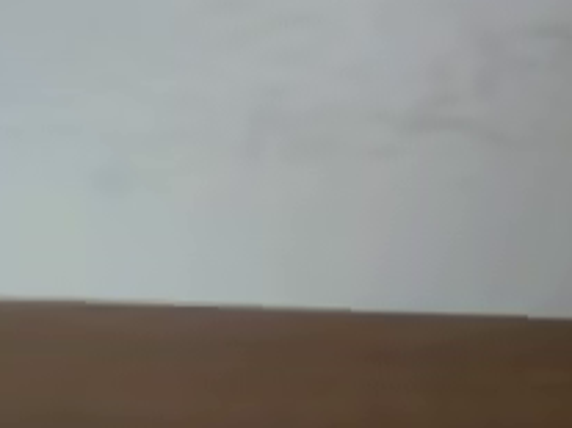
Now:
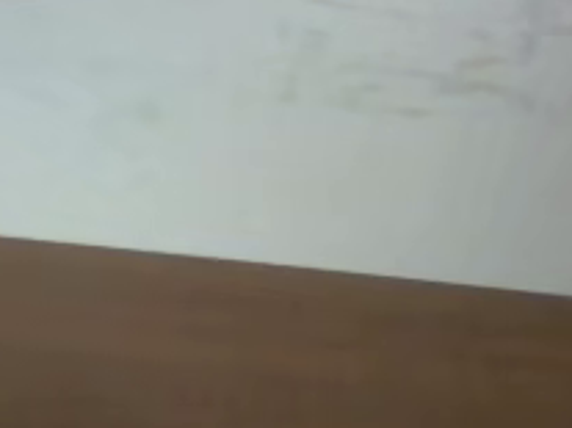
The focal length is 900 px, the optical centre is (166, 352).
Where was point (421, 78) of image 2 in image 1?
[389, 120]
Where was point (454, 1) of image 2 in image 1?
[414, 44]
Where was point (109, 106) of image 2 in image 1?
[88, 167]
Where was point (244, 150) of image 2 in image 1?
[223, 200]
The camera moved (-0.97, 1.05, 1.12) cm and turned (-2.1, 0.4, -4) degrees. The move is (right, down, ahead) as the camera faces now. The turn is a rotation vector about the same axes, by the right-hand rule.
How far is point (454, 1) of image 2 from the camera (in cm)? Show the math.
In image 1: (414, 44)
Lens distortion: small
Corrected for the turn = (414, 44) rotated by (2.1, -0.4, 4) degrees = (433, 26)
Shift in y = 26 − 1 = 25 px
Pixels from centre = 26 − 352 = -326 px
Depth = (focal length × move down − pixels from centre × move ahead) / shift = (900 × 1.05 − (-326) × 1.12) / 25 = (945 − (-365.12)) / 25 = 1310.12 / 25 = 52.4 cm
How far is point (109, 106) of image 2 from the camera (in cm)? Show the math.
In image 1: (88, 167)
Lens distortion: small
Corrected for the turn = (88, 167) rotated by (2.1, -0.4, 4) degrees = (95, 127)
Shift in y = 127 − 106 = 21 px
Pixels from centre = 127 − 352 = -225 px
Depth = (focal length × move down − pixels from centre × move ahead) / shift = (900 × 1.05 − (-225) × 1.12) / 21 = (945 − (-252)) / 21 = 1197 / 21 = 57.0 cm
